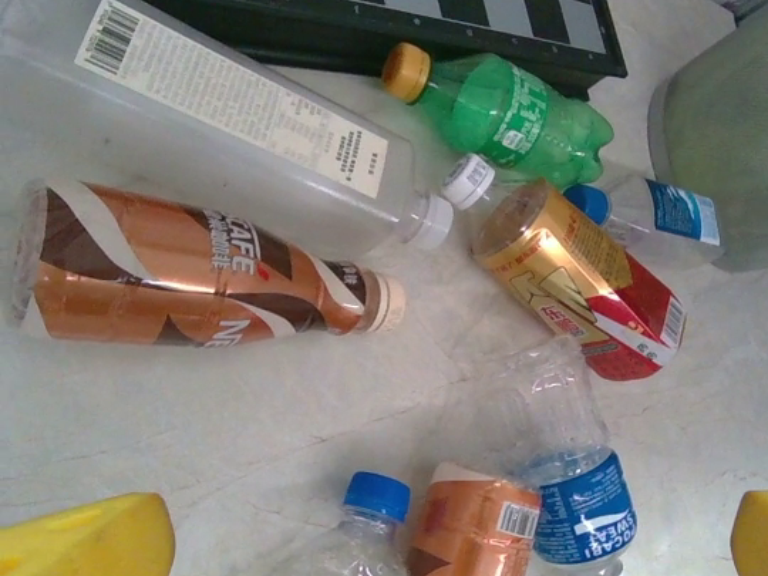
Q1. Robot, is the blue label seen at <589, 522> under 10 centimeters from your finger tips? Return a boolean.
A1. False

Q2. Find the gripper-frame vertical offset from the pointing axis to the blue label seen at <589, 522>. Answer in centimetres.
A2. In the gripper's own frame, the vertical correction needed to align with the blue label seen at <589, 522> is 15.8 centimeters down.

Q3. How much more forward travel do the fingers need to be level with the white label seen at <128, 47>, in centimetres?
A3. The white label seen at <128, 47> lies ahead of the gripper tips, along the gripper axis, by 16.5 centimeters.

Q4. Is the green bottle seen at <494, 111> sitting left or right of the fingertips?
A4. To grasp the green bottle seen at <494, 111>, the jaws have to slide right.

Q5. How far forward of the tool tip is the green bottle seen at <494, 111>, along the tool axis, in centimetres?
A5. To be level with the green bottle seen at <494, 111>, the gripper must still advance 27.6 centimeters.

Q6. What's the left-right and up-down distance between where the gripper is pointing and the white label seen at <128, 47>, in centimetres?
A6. In the wrist camera view, aligning the jaws with the white label seen at <128, 47> takes a move of 12.1 centimeters left and 7.1 centimeters up.

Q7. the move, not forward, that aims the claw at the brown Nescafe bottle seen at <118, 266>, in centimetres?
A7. The lateral and vertical move bringing the gripper in line with the brown Nescafe bottle seen at <118, 266> is 11.3 centimeters left and 0.3 centimeters up.

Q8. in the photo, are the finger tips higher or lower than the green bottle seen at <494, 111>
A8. The finger tips are lower in the photo.

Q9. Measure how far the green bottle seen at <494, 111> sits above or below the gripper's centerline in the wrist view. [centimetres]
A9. In the wrist view, the vertical jog that puts the tool tip in line with the green bottle seen at <494, 111> is 3.5 centimeters up.

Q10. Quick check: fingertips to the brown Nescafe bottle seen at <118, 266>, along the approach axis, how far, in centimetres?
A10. The axial distance from the jaws to the brown Nescafe bottle seen at <118, 266> is 11.0 centimeters.

